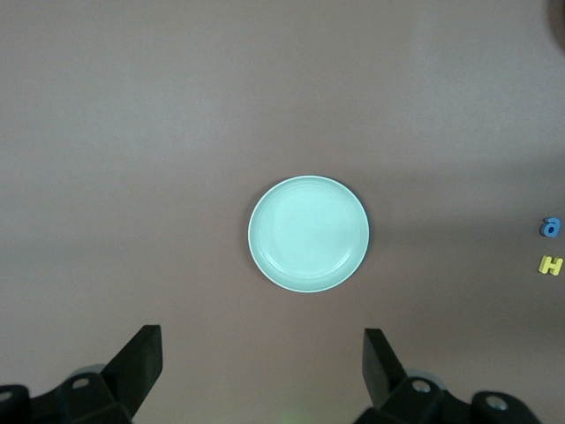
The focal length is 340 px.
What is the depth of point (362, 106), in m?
0.548
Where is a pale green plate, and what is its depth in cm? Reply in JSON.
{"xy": [309, 224], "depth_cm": 58.3}
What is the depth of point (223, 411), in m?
0.664
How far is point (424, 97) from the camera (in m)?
0.545
